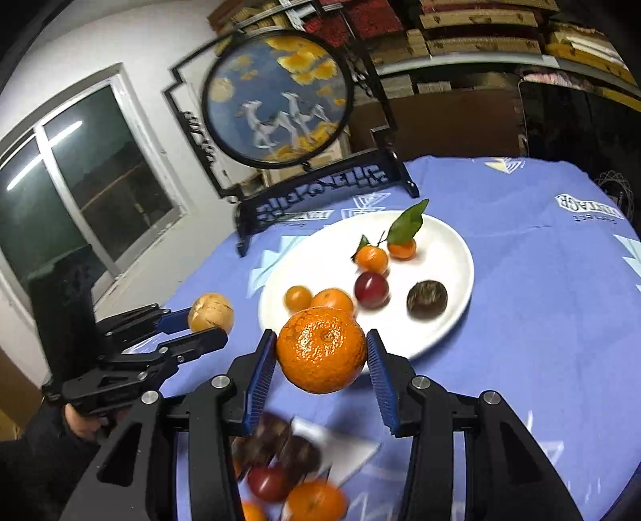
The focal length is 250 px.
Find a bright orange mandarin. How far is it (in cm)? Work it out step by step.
Pixel: (370, 257)
Edge pixels: (356, 256), (388, 261)
Apparent size = sqrt((388 - 356)^2 + (261 - 256)^2) = 32 px
Physical size: about 3.9 cm
Depth = focal length * physical size / apparent size = 250 * 3.9 / 32 = 30.5 cm
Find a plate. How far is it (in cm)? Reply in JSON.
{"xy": [319, 263], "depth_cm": 36.6}
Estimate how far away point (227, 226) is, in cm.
144.7
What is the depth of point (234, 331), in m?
0.34
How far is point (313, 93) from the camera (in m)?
0.38
